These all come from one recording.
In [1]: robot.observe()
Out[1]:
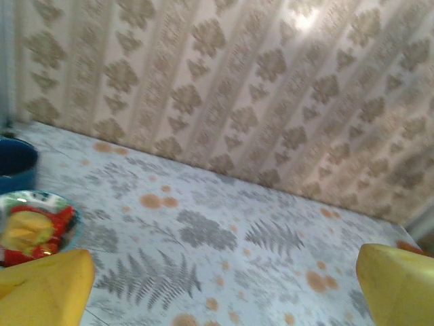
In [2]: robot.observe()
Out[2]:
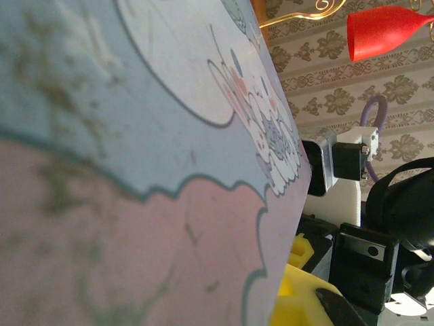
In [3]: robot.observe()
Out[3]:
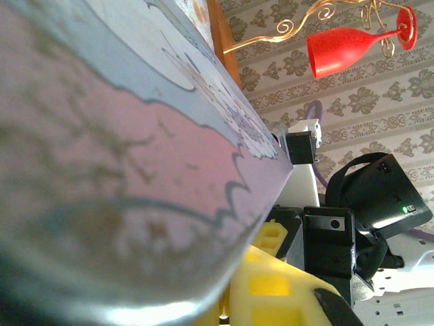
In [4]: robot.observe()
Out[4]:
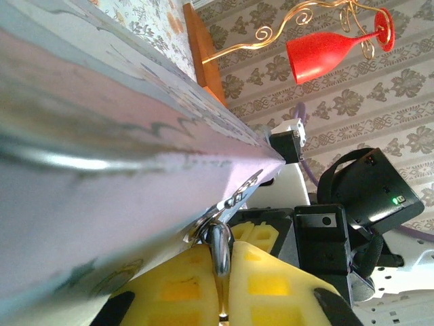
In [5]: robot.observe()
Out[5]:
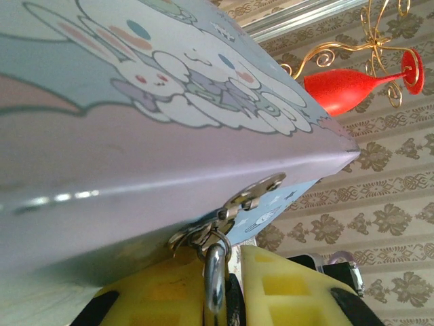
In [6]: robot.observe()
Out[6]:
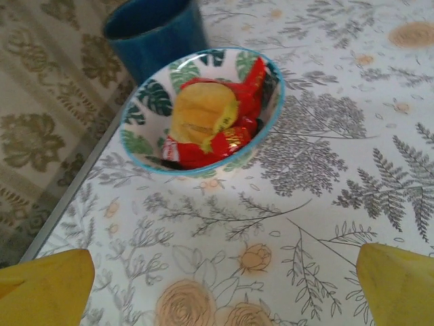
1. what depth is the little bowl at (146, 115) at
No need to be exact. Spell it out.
Twenty-two centimetres.
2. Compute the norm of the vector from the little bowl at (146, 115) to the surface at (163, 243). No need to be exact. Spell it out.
Ten centimetres.
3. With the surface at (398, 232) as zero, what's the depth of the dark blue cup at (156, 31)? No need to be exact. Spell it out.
Five centimetres.
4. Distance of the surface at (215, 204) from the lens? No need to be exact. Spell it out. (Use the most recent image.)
Twenty centimetres.
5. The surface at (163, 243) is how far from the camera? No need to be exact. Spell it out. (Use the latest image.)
Nineteen centimetres.
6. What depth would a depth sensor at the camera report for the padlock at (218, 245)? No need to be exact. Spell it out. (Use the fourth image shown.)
Eight centimetres.
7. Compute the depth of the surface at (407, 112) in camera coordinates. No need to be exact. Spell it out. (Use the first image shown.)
Sixty-four centimetres.
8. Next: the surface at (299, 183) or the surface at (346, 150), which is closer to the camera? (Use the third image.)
The surface at (299, 183).
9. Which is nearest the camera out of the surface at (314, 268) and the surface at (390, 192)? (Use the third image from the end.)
The surface at (314, 268).
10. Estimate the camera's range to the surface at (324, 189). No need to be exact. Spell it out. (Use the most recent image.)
Eighteen centimetres.
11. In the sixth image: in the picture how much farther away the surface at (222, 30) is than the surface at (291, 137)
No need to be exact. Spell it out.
Thirteen centimetres.
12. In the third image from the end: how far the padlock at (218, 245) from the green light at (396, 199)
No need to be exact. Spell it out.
Twenty-one centimetres.
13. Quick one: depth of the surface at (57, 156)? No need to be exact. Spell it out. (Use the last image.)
Thirty-one centimetres.
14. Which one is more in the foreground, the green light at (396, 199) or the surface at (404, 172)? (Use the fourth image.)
The green light at (396, 199).
